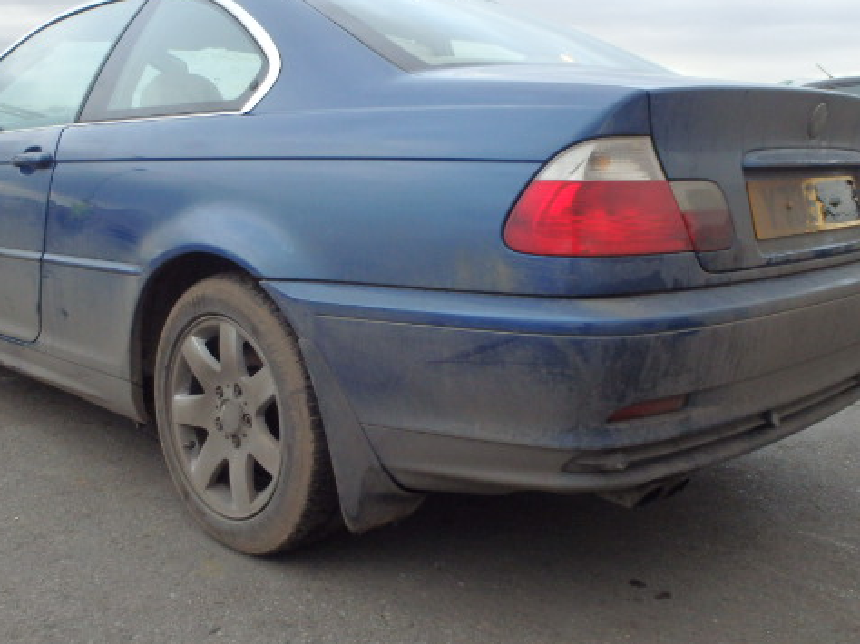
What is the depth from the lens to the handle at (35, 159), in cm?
250.3
